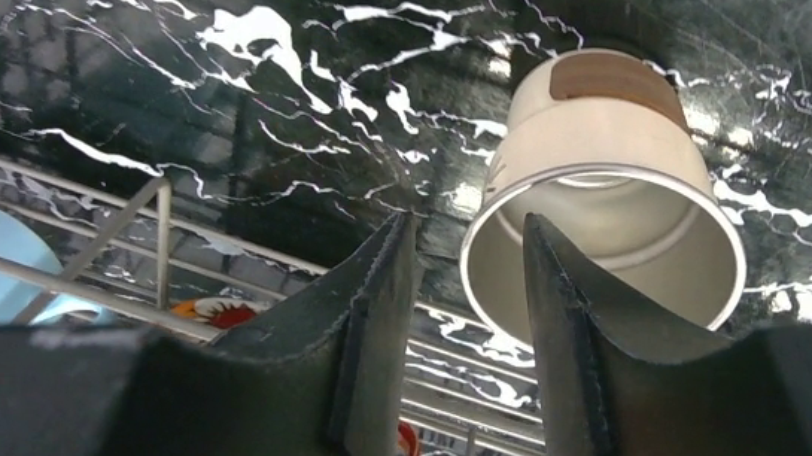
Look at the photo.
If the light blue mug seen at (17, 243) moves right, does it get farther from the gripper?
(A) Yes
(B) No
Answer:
(B)
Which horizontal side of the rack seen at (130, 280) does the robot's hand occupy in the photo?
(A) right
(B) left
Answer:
(A)
